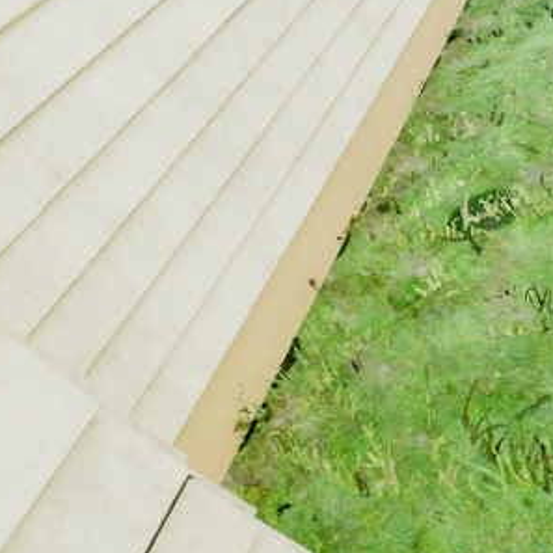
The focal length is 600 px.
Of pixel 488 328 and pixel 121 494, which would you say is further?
pixel 488 328

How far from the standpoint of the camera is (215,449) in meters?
2.76

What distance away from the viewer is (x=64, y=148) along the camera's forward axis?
2.29 meters

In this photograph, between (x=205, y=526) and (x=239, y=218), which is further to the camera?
(x=239, y=218)

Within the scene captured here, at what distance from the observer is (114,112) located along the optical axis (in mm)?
2441

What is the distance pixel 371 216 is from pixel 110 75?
1.70 meters

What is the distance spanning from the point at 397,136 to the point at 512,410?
2399 millimetres

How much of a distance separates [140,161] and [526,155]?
6.60 feet

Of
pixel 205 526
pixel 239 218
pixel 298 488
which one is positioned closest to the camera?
pixel 205 526

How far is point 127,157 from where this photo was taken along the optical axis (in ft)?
8.15

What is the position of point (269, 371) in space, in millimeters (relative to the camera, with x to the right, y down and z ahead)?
(-13, 465, 3025)

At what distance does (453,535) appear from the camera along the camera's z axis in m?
1.98

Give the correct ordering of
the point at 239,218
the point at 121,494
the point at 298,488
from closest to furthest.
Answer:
the point at 121,494, the point at 298,488, the point at 239,218

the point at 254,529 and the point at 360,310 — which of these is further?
the point at 360,310

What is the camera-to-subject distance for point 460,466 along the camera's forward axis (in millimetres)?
2123

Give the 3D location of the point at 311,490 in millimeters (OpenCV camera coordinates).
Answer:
(161, 856, 2450)

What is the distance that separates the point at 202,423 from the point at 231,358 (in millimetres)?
317

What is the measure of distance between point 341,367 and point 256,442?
0.51m

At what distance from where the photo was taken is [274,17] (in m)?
3.14

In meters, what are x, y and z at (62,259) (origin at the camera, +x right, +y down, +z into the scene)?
(-0.74, -0.07, 2.27)

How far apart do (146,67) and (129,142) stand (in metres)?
0.34

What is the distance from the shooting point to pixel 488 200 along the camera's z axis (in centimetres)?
288

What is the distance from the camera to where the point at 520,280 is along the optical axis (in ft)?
8.31
